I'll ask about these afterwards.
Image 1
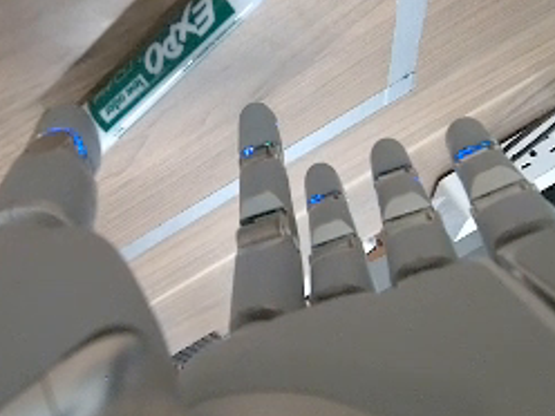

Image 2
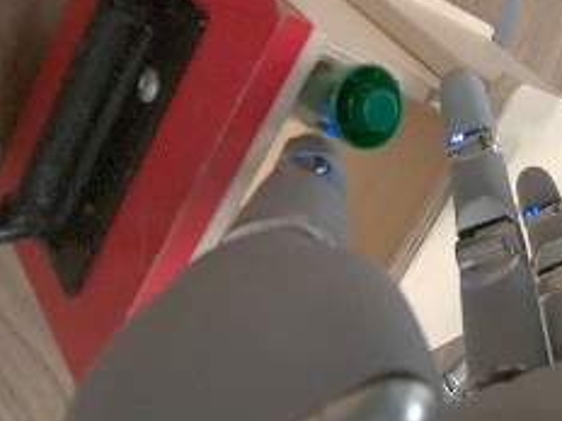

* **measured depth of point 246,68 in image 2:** 0.133 m
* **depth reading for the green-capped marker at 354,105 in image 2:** 0.119 m
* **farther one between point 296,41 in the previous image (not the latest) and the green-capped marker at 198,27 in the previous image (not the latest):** point 296,41 in the previous image (not the latest)
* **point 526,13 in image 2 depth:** 0.345 m
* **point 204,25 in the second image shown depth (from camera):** 0.145 m
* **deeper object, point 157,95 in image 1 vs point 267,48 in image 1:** point 267,48 in image 1
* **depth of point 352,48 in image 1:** 0.251 m
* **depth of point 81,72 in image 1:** 0.173 m
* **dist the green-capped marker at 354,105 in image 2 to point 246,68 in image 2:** 0.028 m
